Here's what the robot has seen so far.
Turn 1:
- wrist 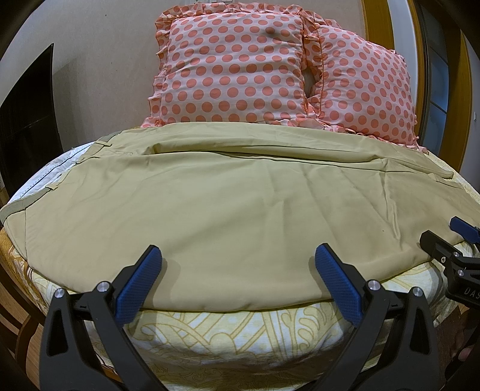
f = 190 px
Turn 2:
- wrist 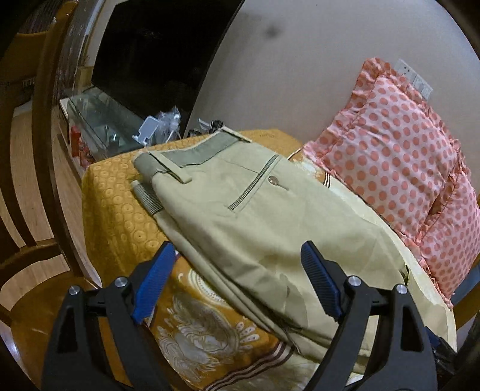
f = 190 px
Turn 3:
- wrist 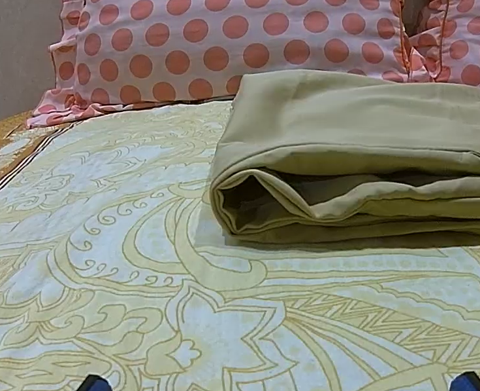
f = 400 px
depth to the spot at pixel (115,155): 12.1 inches
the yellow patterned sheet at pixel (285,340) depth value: 4.9 inches
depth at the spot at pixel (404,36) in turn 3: 17.7 inches
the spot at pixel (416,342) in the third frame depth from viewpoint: 4.6 inches
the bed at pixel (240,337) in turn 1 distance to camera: 2.8 inches
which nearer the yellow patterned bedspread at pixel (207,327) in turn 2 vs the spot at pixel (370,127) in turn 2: The yellow patterned bedspread at pixel (207,327) in turn 2
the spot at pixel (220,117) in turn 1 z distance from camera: 17.3 inches
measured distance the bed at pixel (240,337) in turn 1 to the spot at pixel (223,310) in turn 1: 0.7 inches
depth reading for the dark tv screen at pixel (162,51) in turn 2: 21.3 inches
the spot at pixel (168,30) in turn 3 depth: 17.1 inches
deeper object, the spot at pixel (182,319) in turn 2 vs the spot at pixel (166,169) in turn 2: The spot at pixel (166,169) in turn 2
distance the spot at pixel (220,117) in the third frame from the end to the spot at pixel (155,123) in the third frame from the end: 8.8 inches
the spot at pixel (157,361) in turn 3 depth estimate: 4.8 inches
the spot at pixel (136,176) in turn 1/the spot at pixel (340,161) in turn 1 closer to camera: The spot at pixel (136,176) in turn 1
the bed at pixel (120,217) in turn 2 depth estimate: 4.8 inches
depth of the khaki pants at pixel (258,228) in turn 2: 5.5 inches
